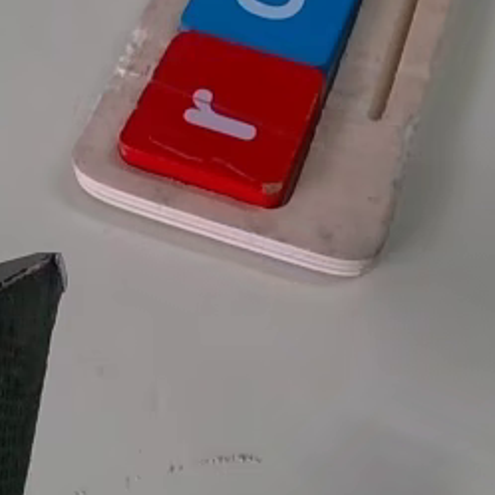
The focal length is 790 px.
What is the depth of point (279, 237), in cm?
13.5
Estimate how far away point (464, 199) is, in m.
0.15
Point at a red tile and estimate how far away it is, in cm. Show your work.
Position in the image: (219, 122)
Edges: (143, 91), (306, 143)
Span in the image = √((306 − 143)² + (143 − 91)²) = 171 px
True span ≈ 3.1 cm
Depth = focal length × true span ÷ span in the image = 790 × 3.1 ÷ 171 = 14.3 cm
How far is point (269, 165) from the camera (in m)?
0.14
